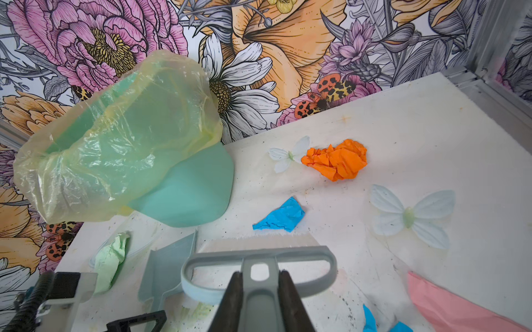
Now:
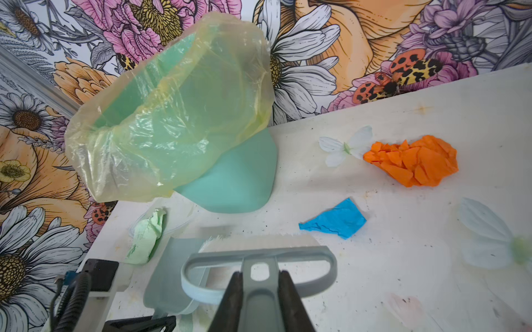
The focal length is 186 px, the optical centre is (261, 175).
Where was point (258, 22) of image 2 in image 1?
[204, 56]
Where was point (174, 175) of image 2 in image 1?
[125, 189]
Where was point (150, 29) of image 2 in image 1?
[104, 63]
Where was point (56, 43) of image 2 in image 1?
[5, 78]
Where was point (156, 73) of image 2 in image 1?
[111, 102]
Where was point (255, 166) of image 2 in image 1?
[208, 177]
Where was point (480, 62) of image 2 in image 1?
[381, 82]
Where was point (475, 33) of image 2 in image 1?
[371, 61]
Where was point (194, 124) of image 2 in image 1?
[140, 143]
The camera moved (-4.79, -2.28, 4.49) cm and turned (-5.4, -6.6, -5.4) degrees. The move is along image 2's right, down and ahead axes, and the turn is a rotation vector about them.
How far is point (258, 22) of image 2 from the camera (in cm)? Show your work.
Match in image 1: (204, 56)
Lens distortion: small, but non-square pixels can throw off triangulation
Estimated depth ≈ 34.5 cm
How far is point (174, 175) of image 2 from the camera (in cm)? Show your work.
Match in image 1: (125, 189)
Lens distortion: small
With the camera's turn undone = (125, 189) rotated by (5.4, 6.6, 5.4) degrees = (156, 160)
Shift in x = 156 − 174 = -18 px
Pixels from centre = 156 − 261 = -105 px
Depth = (focal length × move right − pixels from centre × move ahead) / shift = (186 × (-4.79) − (-105) × 4.49) / (-18) = (-890.94 − (-471.45)) / (-18) = -419.49 / (-18) = 23.3 cm
